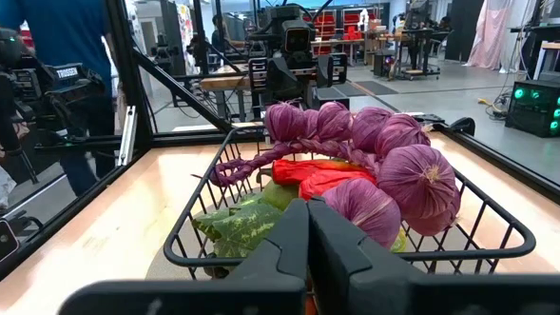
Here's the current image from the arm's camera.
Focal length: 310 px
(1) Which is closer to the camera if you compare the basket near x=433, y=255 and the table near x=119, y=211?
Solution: I'd say the basket.
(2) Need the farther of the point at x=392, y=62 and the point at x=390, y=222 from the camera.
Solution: The point at x=392, y=62 is the farther one.
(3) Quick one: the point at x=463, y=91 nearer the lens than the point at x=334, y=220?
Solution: no
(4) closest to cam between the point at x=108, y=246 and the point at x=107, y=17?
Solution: The point at x=108, y=246, I think.
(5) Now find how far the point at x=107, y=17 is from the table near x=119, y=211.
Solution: roughly 43.3 cm
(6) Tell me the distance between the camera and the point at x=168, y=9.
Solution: I'd say 290.7 cm.
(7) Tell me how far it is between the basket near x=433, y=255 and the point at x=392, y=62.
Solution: Around 572.6 cm.
